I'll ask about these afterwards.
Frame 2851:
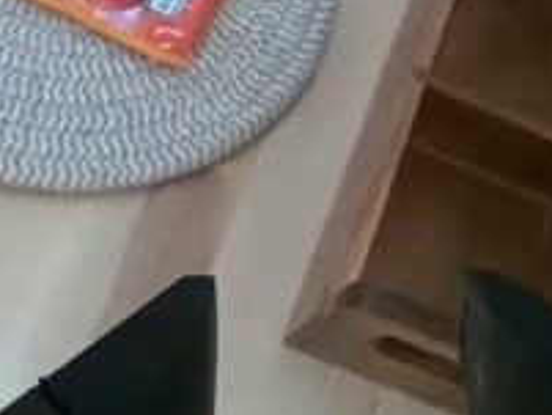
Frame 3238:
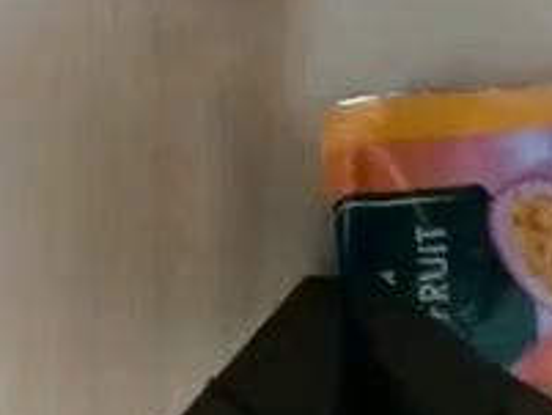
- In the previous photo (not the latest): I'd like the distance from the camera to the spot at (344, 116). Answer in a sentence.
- In camera coordinates, the spot at (344, 116) has a depth of 323 mm.
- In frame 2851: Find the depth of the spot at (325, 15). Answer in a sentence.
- Looking through the camera, the spot at (325, 15) is about 326 mm away.
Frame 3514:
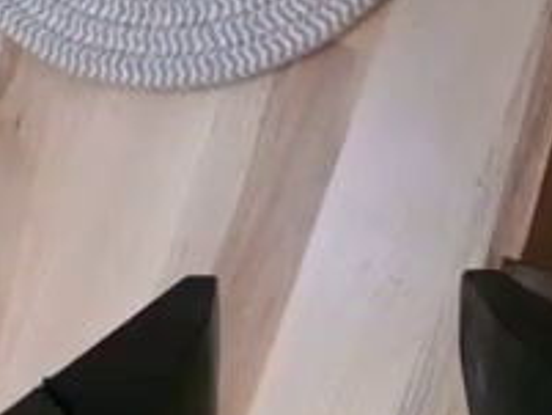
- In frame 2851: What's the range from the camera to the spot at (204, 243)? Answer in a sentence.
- Measured from the camera, the spot at (204, 243) is 298 mm away.
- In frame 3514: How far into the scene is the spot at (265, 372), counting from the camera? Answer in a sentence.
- The spot at (265, 372) is at a depth of 284 mm.
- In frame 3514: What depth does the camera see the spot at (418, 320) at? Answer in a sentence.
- As far as I can tell, the spot at (418, 320) is 271 mm from the camera.
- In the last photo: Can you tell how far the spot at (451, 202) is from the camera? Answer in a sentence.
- The depth at the spot at (451, 202) is 269 mm.
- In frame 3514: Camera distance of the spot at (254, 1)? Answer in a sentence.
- The distance from the camera to the spot at (254, 1) is 282 mm.
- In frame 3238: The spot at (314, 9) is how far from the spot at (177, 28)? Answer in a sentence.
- As the crow flies, the spot at (177, 28) to the spot at (314, 9) is 15 mm.
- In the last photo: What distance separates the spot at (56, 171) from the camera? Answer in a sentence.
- The spot at (56, 171) appears at a camera distance of 308 mm.
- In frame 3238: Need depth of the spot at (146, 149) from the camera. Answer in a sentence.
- The spot at (146, 149) sits 101 mm from the camera.
